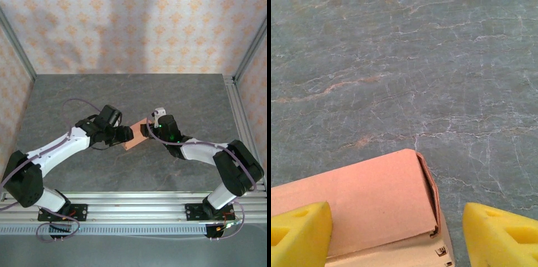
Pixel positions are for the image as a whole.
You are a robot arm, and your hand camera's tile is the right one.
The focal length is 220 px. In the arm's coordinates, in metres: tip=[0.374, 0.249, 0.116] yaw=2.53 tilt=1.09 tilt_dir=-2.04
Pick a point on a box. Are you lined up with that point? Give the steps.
Box: pixel (355, 206)
Going straight down, the gripper lands at: (397, 213)
Offset right in the image ≈ -0.020 m
Offset up in the image ≈ 0.003 m
Image right, in the arm's axes = (cos(yaw), sin(yaw)) = (cos(2.53), sin(2.53)) = (-0.819, 0.574)
Image up, in the arm's axes = (-sin(yaw), cos(yaw)) = (-0.574, -0.819)
Move = offset right × image right + offset up × image up = -0.020 × (-0.819, 0.574) + 0.003 × (-0.574, -0.819) = (0.015, -0.014) m
New position = tip + move = (0.374, 0.249) + (0.015, -0.014) = (0.389, 0.235) m
Distance to move = √(0.015² + (-0.014)²) = 0.021 m
Lined up (within 0.02 m)? 0.021 ≥ 0.02, so no
